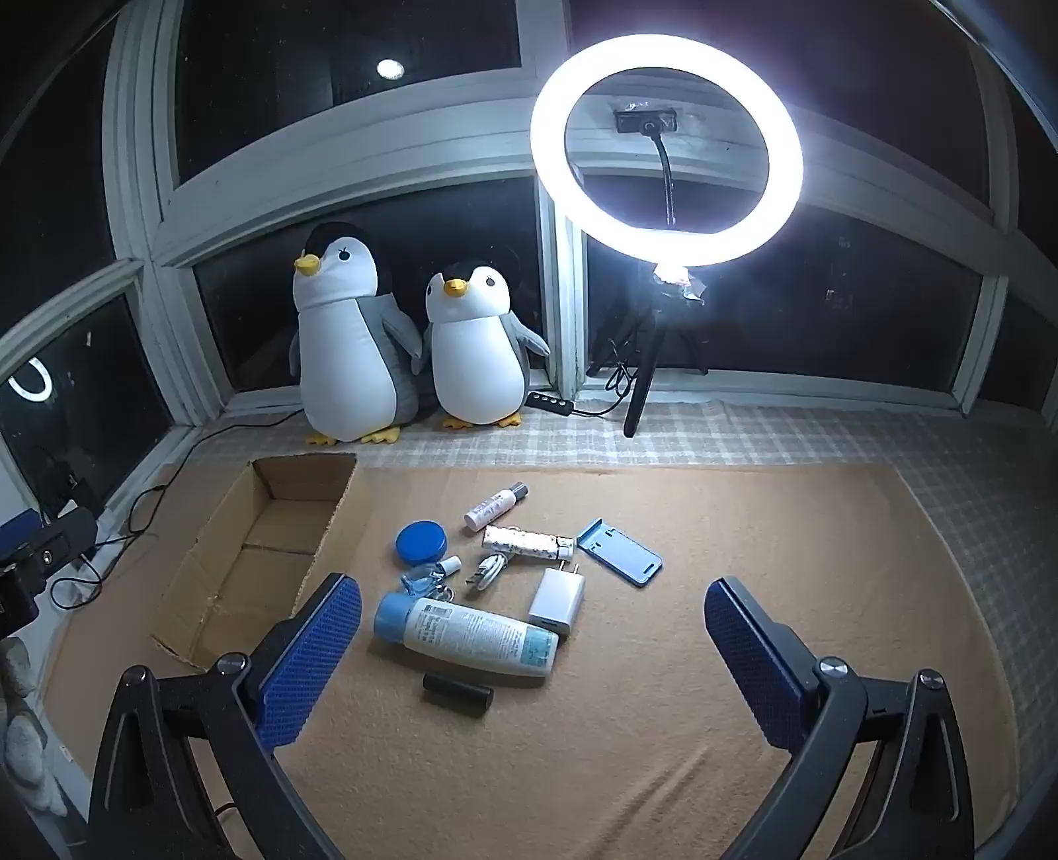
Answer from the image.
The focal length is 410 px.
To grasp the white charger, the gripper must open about 1.4 inches.
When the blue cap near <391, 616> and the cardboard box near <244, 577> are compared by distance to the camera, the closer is the blue cap.
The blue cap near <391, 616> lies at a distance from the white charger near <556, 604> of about 5.1 inches.
